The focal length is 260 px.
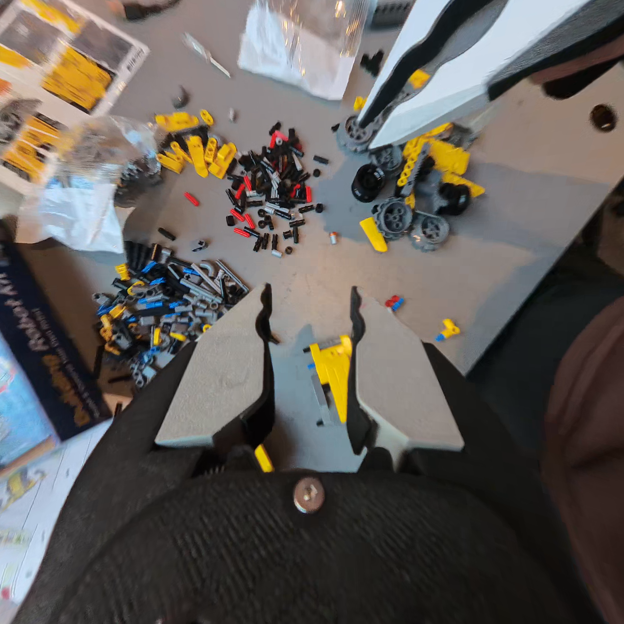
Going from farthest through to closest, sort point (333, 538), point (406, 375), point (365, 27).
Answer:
point (365, 27)
point (406, 375)
point (333, 538)

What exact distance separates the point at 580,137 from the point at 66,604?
50.7 cm

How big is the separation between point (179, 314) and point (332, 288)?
0.15 m

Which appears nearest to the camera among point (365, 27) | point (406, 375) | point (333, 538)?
point (333, 538)

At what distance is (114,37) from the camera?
0.27 metres

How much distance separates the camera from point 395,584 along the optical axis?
40 millimetres

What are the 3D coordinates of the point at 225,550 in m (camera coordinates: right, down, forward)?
(-0.014, 0.039, 0.043)

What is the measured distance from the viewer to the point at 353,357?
0.09m

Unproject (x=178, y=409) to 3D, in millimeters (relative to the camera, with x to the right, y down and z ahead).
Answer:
(-36, 26, 70)

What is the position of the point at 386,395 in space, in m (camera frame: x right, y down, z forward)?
(0.021, 0.023, 0.074)

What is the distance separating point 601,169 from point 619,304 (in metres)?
0.16

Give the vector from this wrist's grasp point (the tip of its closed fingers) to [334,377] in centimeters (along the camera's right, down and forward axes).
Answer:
(2.2, 7.7, 9.6)

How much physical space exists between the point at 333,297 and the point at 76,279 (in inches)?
9.73

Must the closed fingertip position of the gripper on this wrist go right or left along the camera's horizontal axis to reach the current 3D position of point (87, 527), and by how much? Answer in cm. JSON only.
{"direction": "left", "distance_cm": 4.1}

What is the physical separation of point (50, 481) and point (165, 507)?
297 mm

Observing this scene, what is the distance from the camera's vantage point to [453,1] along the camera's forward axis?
12.6 centimetres

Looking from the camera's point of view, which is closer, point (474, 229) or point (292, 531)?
point (292, 531)

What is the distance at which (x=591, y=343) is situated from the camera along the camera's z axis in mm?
275

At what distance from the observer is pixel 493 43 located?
11.7 centimetres

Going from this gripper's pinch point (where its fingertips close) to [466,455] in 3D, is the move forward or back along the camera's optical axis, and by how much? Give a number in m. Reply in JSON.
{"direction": "back", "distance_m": 0.092}

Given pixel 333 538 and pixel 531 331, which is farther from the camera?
pixel 531 331

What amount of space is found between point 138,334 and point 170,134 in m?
0.20

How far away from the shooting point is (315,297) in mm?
269

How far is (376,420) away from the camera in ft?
0.22

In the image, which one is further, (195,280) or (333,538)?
(195,280)

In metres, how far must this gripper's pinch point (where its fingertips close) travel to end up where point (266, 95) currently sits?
0.25

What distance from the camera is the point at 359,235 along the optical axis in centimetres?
27.7
